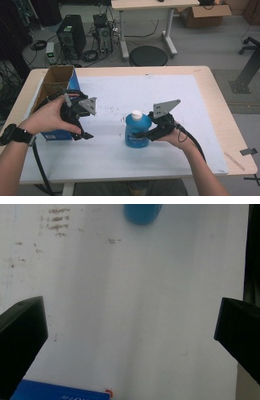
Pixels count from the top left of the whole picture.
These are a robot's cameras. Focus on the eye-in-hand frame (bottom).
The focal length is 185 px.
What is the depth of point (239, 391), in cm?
23.4
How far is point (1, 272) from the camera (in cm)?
24.8
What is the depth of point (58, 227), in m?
0.24
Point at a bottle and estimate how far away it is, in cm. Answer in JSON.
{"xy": [143, 208], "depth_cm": 19.6}
